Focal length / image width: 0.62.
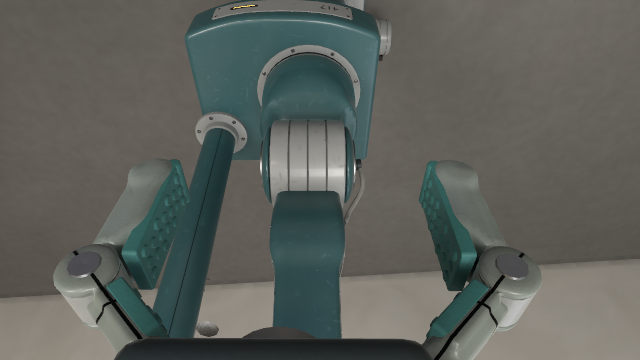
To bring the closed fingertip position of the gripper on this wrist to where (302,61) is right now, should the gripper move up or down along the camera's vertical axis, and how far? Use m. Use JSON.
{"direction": "up", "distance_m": 0.170}

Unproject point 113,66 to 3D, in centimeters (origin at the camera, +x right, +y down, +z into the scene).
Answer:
(-78.4, -43.1, 152.3)

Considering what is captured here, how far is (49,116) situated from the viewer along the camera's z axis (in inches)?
66.08

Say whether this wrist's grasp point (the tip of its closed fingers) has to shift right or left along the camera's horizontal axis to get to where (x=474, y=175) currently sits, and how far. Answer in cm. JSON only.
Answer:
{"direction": "right", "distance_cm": 4.6}

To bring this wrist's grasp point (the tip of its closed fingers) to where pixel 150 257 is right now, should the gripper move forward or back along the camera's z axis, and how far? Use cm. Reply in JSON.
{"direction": "back", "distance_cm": 2.4}

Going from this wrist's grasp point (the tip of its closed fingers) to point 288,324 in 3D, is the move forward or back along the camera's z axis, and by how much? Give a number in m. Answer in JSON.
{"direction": "forward", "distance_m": 0.248}

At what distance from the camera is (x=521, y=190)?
203.9 cm

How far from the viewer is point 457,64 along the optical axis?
60.64 inches

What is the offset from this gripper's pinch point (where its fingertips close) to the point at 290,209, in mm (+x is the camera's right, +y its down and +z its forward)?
(-29, 34, 330)

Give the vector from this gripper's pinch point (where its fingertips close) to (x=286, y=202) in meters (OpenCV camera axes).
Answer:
(-0.034, 0.026, 0.341)

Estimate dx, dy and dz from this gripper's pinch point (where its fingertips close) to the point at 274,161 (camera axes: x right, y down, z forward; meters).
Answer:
(-0.049, -0.021, 0.350)

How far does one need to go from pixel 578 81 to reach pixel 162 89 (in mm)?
1657

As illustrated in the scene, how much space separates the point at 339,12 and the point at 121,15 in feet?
3.67

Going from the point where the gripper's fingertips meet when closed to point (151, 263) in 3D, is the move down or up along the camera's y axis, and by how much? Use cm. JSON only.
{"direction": "down", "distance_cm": 2.1}

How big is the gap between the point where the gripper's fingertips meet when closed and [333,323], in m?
0.28

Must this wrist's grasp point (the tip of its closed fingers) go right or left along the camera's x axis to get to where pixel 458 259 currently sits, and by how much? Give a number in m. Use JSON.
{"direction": "right", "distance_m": 0.036}

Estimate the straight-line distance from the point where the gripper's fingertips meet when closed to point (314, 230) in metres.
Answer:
0.31

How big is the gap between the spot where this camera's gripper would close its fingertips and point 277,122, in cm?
39.2

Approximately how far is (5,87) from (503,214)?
2370 mm

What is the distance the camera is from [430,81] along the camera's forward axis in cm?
159.0
